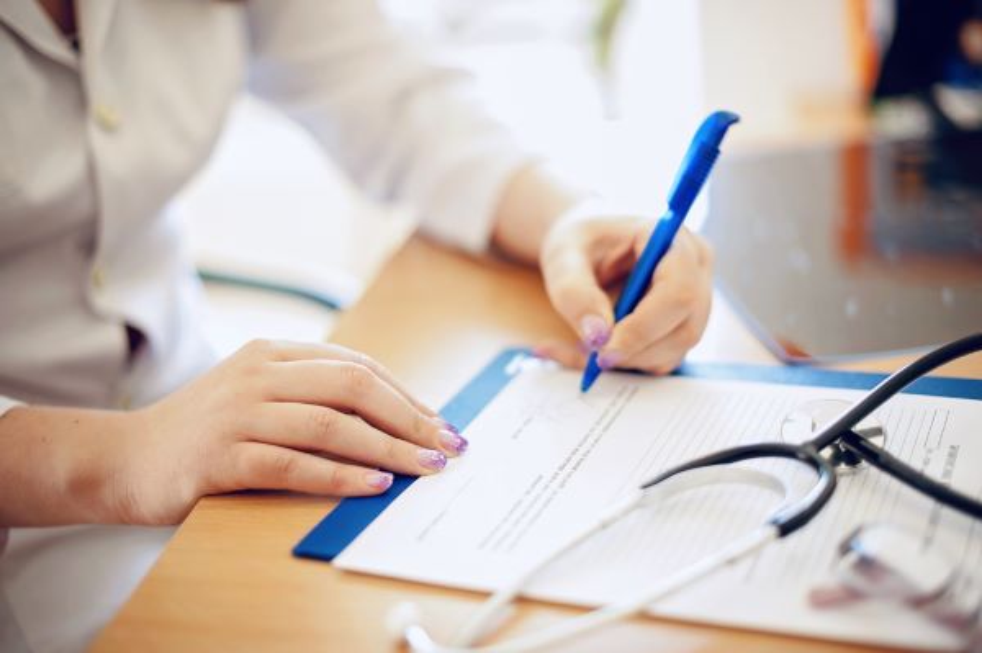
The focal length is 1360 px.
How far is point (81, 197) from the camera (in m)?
0.755
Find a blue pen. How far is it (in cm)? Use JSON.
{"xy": [668, 220], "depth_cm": 61.3}
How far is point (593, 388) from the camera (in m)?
0.639
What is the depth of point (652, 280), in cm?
63.8
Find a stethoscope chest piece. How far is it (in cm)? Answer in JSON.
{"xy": [819, 419], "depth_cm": 57.5}
